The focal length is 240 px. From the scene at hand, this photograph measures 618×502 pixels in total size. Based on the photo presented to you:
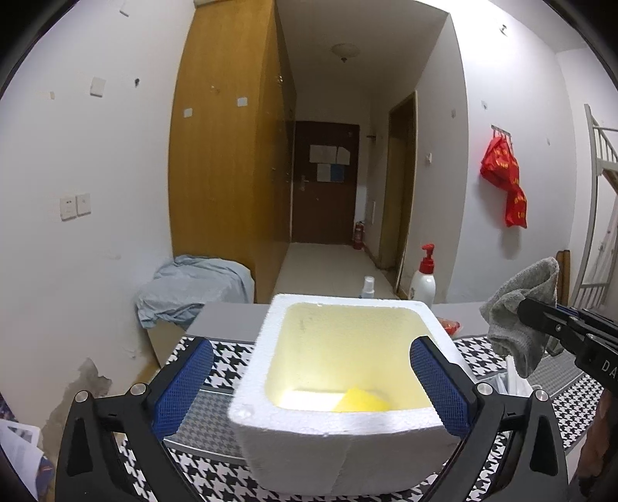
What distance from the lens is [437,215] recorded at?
1565mm

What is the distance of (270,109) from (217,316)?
1.600m

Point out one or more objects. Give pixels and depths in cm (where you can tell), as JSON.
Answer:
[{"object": "yellow foam net", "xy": [361, 404]}, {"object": "white foam box", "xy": [267, 390], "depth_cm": 14.5}]

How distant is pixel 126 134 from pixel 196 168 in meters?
0.522

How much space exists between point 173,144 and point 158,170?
204 mm

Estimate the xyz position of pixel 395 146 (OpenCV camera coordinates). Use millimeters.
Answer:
(1007, -1454, 2440)

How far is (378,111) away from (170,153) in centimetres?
292.3

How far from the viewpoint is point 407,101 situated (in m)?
1.822

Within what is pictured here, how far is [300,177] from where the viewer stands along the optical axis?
367.2 centimetres

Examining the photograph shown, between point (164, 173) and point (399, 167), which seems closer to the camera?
point (164, 173)

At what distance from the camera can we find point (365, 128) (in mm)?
3349

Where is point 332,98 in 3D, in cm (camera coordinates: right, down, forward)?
(35.5, -280.2, 317.2)

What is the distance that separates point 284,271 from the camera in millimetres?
2791

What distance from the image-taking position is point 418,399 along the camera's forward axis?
20.5cm

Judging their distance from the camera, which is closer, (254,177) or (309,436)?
(309,436)

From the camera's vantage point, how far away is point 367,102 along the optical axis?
3.175 meters

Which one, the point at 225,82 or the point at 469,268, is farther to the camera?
the point at 469,268

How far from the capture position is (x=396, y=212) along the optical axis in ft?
8.904
